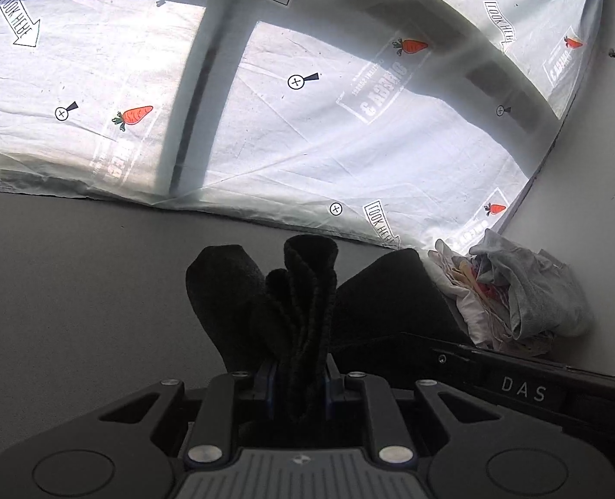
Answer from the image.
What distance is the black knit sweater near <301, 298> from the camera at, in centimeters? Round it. 14 cm.
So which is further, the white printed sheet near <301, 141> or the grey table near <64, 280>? The white printed sheet.
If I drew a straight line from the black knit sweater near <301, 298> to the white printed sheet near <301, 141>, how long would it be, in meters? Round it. 0.46 m.
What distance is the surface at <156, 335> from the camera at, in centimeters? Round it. 31 cm.
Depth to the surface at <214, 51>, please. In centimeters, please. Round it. 41 cm.
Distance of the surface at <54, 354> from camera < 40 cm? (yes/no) Yes.
